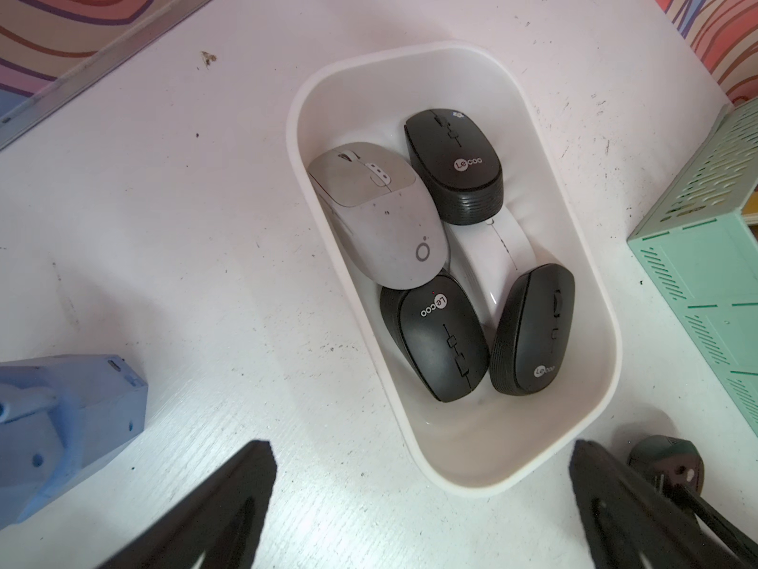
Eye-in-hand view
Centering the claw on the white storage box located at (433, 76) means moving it 0.9 cm right and 10.7 cm up.
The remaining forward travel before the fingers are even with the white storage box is 19.8 cm.
